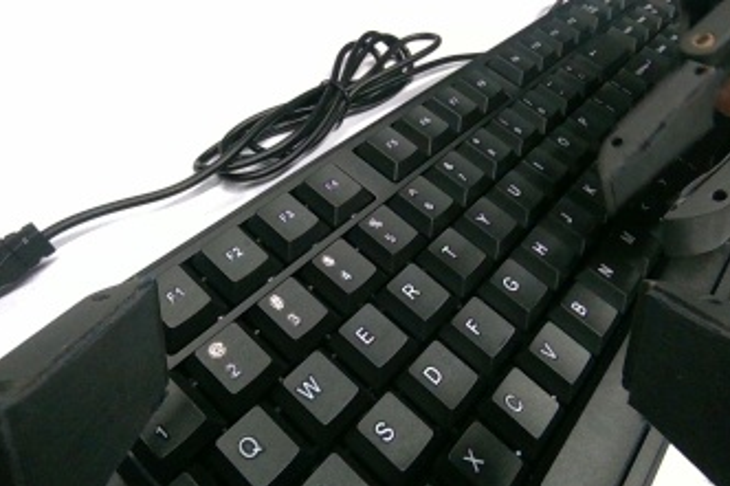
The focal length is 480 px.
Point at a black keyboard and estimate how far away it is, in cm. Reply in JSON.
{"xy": [394, 306], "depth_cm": 12.6}
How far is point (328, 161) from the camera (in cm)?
15.5
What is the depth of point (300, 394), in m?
0.107
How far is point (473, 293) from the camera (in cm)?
13.7
